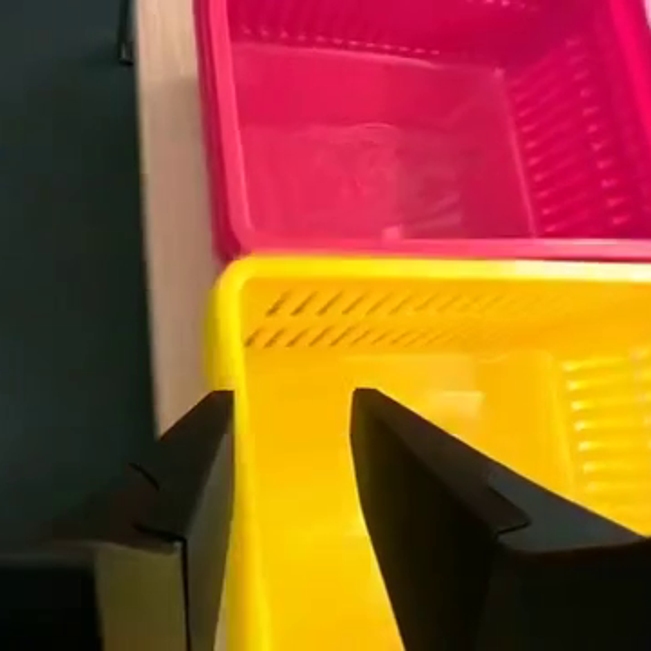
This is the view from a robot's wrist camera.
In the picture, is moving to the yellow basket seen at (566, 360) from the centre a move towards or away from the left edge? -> Away from.
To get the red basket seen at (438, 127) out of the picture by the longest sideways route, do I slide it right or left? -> Left.
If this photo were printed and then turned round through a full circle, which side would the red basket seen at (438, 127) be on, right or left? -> Right.
